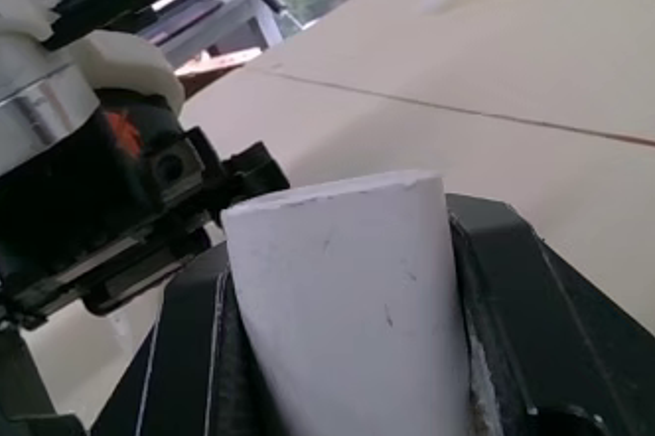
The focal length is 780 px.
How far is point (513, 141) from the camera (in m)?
0.285
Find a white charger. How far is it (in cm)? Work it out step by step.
Pixel: (358, 365)
Endpoints: (276, 408), (468, 380)
Size in the image = sqrt((468 - 276)**2 + (408 - 380)**2) = 194 px
True size ~ 1.9 cm
Distance from the camera = focal length * true size / size in the image = 780 * 1.9 / 194 = 7.6 cm
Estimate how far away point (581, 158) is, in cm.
24.6
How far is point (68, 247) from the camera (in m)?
0.156
